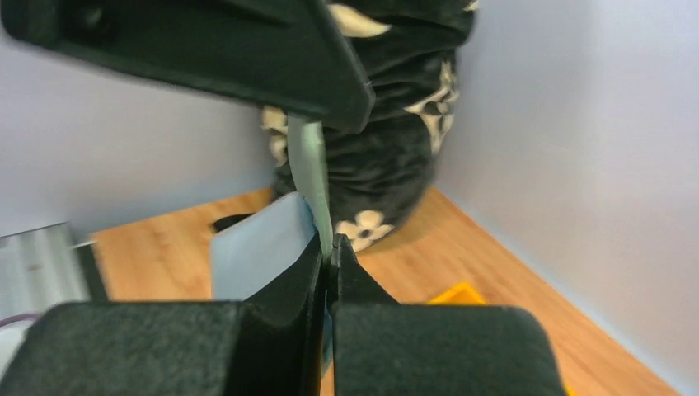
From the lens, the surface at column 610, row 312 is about 66.0 centimetres away.
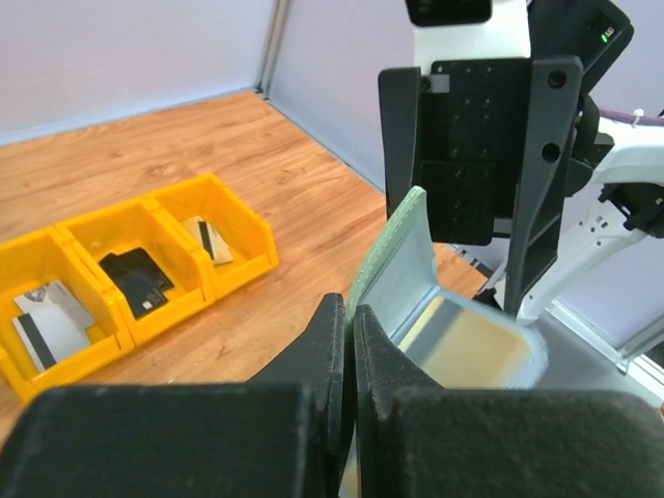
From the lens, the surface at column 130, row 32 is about 79.3 centimetres away.
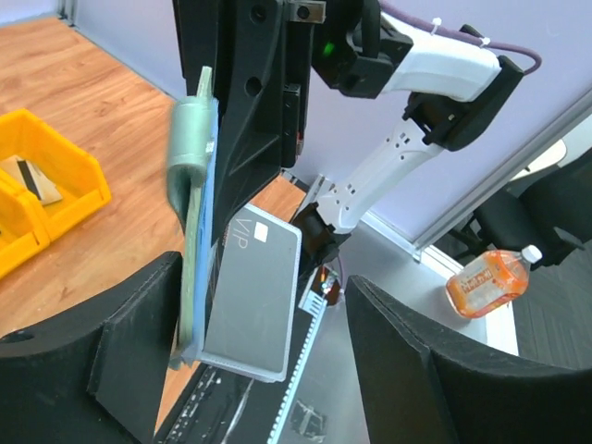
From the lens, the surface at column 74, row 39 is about 84.8 centimetres away.
